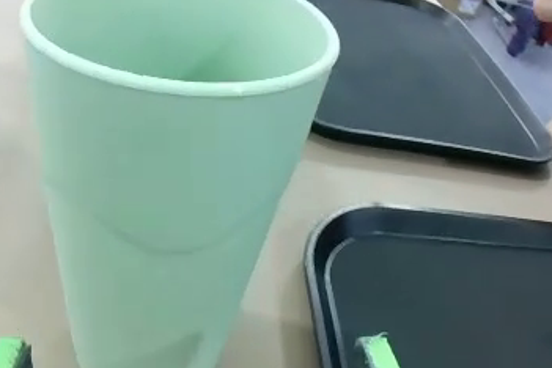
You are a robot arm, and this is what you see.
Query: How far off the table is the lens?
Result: Roughly 21.8 cm
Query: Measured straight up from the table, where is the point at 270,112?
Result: Roughly 15.2 cm
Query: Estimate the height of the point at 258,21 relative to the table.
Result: Roughly 14.6 cm
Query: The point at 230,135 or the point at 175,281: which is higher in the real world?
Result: The point at 230,135
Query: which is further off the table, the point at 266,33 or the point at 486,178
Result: The point at 266,33
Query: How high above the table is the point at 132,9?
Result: Roughly 14.3 cm
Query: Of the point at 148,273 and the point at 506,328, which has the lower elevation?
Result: The point at 506,328
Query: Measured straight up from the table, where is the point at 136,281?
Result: Roughly 8.9 cm
